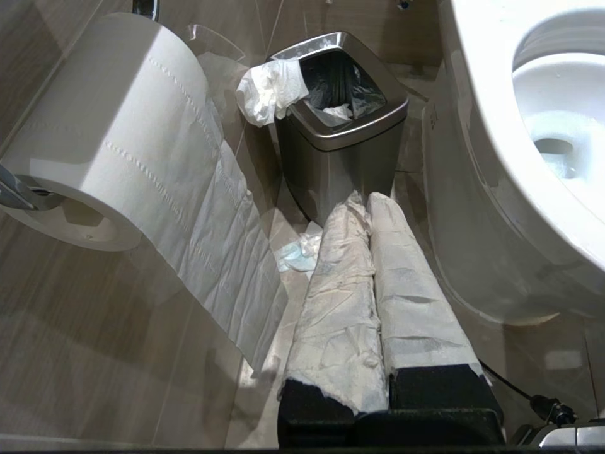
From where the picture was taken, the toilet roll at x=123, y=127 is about 0.186 m away.
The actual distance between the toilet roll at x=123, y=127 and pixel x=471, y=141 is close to 0.424 m.
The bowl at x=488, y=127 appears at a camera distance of 0.438 m.
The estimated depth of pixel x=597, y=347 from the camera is 0.693 m.
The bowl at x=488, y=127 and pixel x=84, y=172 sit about 0.408 m from each other.
